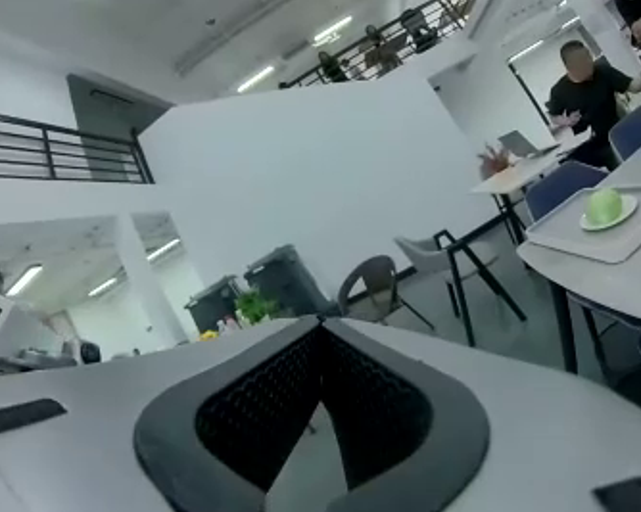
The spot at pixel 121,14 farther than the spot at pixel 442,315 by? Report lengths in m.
0.65m
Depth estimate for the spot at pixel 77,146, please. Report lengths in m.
2.75m
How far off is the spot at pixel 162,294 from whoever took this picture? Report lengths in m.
3.20m
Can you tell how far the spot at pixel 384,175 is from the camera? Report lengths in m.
3.15m
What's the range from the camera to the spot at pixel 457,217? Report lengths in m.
3.15m
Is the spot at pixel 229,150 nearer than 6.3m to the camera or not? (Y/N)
Y
